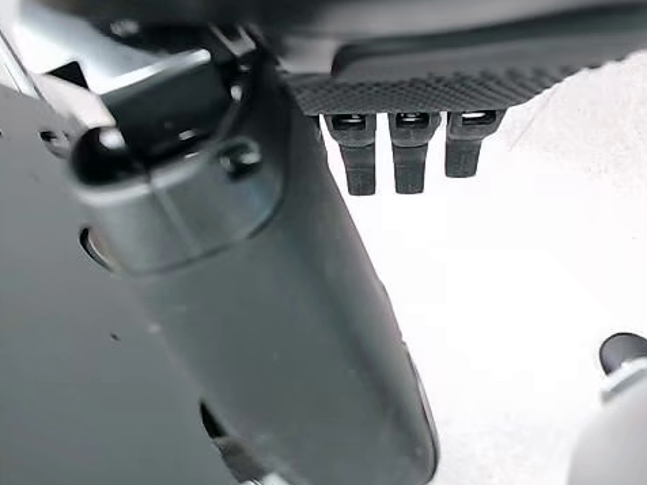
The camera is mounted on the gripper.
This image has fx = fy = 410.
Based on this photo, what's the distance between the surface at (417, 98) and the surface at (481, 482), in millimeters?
584 millimeters

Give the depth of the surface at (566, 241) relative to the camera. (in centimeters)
50.9 centimeters

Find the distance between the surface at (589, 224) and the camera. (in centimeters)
49.8 centimeters

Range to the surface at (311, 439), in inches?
3.2 inches

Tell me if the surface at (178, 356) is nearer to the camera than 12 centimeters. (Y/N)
Y

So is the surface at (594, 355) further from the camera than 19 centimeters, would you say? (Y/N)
Y

